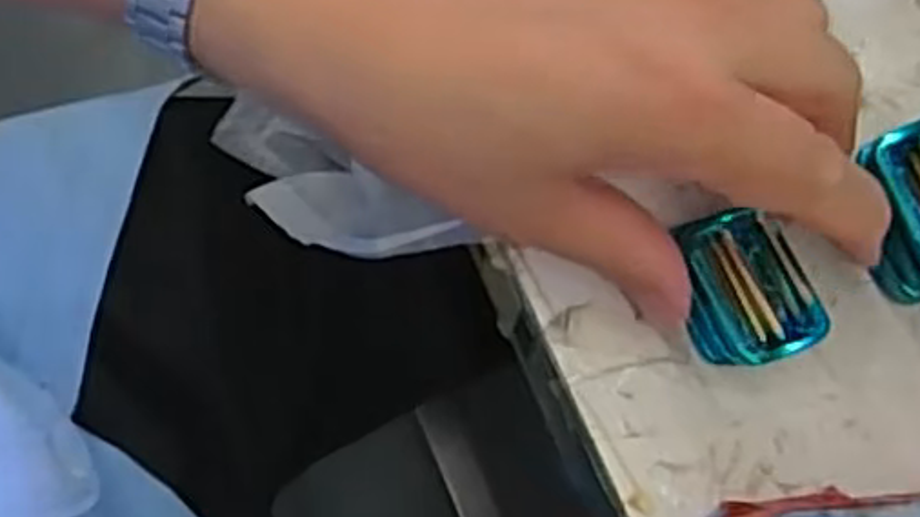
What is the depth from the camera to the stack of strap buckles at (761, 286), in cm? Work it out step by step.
Edge pixels: (720, 212), (770, 363)
Actual size across the view ≈ 4.7 cm
Size in pixels = √((770 - 720)² + (363 - 212)²) = 159 px
Focal length ≈ 1100 px
Distance from the camera = focal length · actual size / size in pixels = 1100 · 4.7 / 159 = 32.5 cm
